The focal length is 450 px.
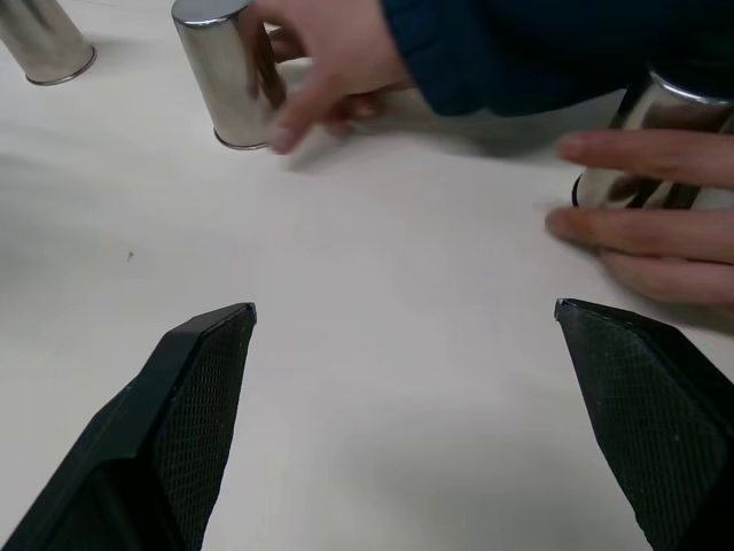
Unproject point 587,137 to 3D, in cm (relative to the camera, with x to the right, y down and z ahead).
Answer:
(10.0, -6.1, 19.9)

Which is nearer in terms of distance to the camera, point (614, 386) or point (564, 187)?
point (614, 386)

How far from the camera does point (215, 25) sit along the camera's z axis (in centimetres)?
24.8

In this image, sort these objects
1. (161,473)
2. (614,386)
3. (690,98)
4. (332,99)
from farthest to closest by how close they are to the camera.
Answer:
(332,99) > (690,98) > (614,386) > (161,473)

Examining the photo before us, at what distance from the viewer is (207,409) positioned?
74mm

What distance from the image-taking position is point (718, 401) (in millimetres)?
61

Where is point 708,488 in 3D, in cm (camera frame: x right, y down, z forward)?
(4.6, 2.8, 5.9)

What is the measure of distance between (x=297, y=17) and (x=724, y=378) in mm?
252

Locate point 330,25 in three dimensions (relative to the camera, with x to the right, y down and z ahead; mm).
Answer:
(-16, -131, 236)

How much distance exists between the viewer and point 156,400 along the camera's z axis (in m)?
0.06

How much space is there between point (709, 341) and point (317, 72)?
23.7 cm

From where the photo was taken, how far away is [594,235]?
21.2 cm

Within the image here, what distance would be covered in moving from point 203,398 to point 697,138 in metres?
0.20

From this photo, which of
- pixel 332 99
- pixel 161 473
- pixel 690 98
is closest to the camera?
pixel 161 473

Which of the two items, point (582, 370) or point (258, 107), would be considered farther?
point (258, 107)

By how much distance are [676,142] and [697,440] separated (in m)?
0.16

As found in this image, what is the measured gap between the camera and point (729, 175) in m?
0.17

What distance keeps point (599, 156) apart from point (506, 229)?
0.06 meters

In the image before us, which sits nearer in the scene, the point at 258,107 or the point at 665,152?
the point at 665,152

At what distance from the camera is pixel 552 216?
0.24 meters

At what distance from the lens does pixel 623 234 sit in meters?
0.20

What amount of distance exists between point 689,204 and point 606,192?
3.5cm

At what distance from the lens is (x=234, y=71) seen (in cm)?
27.1
